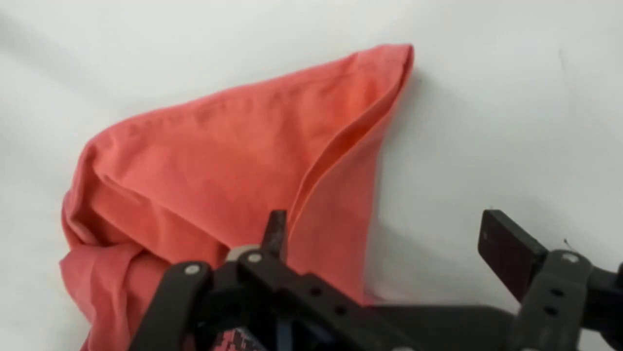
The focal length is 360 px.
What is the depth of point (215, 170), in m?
0.215
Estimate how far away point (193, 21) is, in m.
0.184
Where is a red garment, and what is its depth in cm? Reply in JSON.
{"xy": [265, 146], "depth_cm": 20.8}
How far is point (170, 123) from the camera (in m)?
0.206
